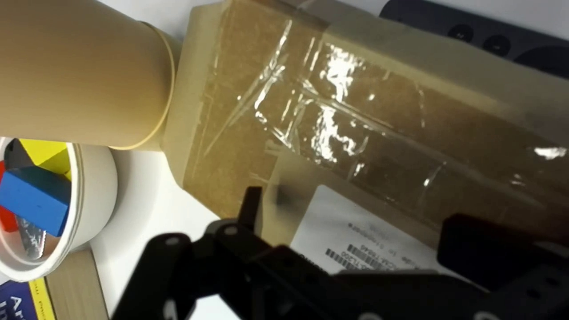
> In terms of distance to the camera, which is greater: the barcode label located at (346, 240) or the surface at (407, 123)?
The barcode label located at (346, 240).
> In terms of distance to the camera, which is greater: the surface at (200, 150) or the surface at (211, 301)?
The surface at (211, 301).
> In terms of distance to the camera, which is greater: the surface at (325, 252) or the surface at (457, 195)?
The surface at (325, 252).
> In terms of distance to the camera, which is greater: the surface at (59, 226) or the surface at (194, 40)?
The surface at (59, 226).
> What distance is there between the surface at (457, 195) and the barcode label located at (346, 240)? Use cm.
5.3 cm.
